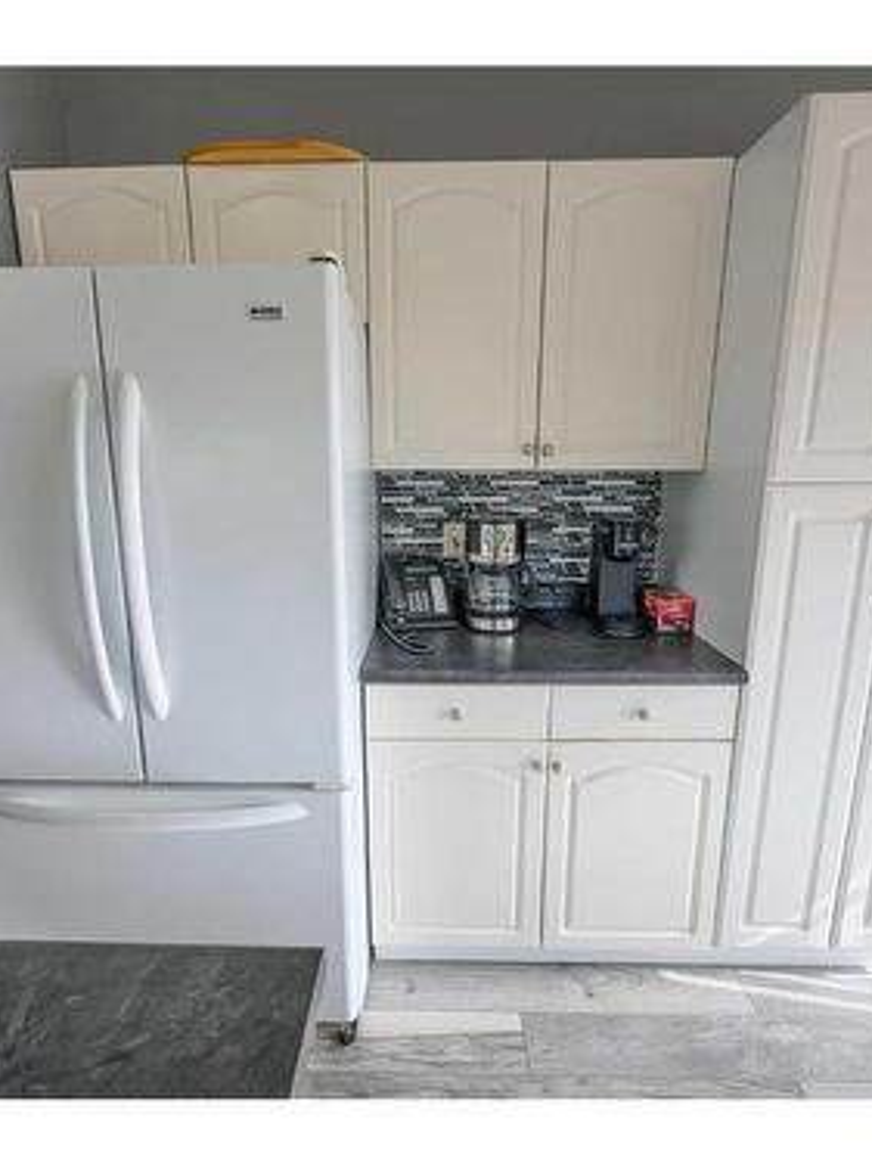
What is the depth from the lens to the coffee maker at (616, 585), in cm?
173.8
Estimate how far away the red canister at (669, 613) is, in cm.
168.0
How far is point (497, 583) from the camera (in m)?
1.71
